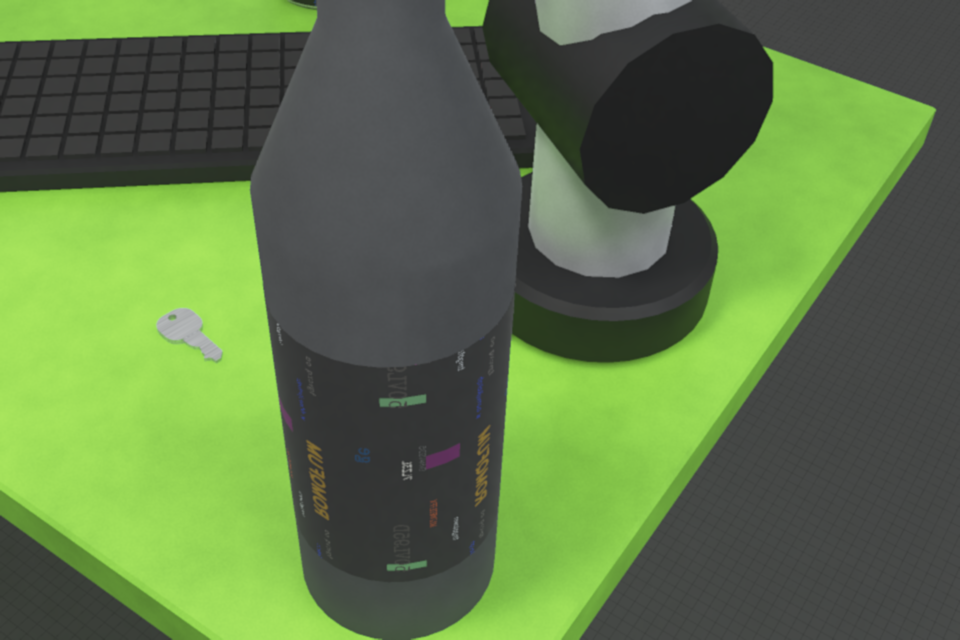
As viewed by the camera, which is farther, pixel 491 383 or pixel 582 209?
pixel 582 209

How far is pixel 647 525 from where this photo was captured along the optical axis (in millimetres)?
481

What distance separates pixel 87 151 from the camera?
23.74 inches

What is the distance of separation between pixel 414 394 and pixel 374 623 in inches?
5.02

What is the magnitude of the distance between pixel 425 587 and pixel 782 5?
2336mm

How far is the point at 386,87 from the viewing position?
27.9cm

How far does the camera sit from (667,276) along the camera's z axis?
52.2cm

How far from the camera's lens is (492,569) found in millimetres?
446

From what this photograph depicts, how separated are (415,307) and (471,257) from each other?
0.066 feet

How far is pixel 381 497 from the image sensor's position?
0.365 metres

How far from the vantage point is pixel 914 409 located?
168.7 cm

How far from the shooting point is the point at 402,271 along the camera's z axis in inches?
11.68

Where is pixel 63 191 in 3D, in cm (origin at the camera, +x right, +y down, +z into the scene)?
(-21.9, -6.8, 60.6)

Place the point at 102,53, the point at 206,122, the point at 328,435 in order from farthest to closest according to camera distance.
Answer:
1. the point at 102,53
2. the point at 206,122
3. the point at 328,435

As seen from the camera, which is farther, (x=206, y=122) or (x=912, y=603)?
(x=912, y=603)

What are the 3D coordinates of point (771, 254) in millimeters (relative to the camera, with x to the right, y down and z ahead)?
(149, -33, 588)

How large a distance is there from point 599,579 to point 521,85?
0.203 metres

